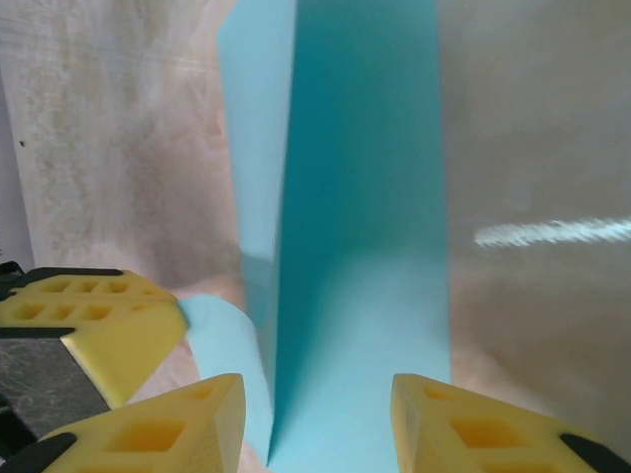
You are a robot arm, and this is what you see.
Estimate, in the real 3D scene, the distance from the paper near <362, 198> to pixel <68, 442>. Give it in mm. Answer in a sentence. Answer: The distance from the paper near <362, 198> to pixel <68, 442> is 92 millimetres.
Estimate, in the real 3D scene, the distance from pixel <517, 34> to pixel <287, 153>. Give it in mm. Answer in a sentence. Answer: The distance from pixel <517, 34> to pixel <287, 153> is 81 millimetres.
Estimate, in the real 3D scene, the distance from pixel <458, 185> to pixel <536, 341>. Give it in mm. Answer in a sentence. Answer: The distance from pixel <458, 185> to pixel <536, 341> is 41 millimetres.
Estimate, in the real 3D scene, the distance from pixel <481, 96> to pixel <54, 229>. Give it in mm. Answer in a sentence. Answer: The distance from pixel <481, 96> to pixel <54, 229> is 487 millimetres.
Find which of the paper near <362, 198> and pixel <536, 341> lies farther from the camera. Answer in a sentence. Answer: Measured from the camera, the farther of the paper near <362, 198> and pixel <536, 341> is the paper near <362, 198>.
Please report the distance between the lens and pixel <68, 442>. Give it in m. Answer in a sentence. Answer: Pixel <68, 442> has a depth from the camera of 0.061 metres.
